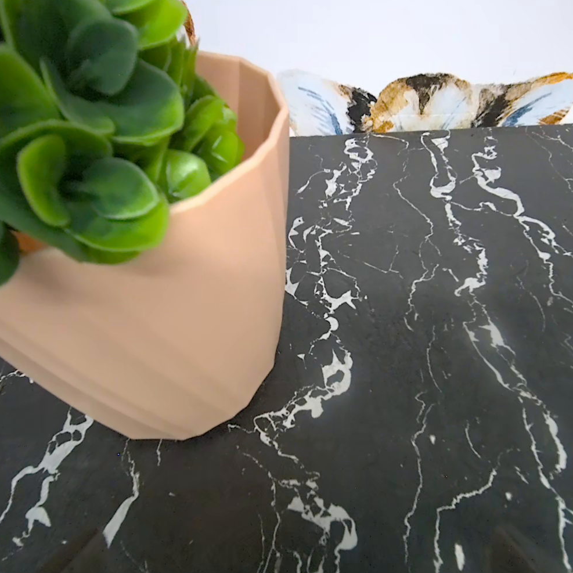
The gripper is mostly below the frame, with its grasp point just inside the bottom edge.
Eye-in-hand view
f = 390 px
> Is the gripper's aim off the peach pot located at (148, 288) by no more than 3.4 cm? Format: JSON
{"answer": false}
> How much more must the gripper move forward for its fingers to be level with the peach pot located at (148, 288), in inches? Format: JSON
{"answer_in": 1.4}
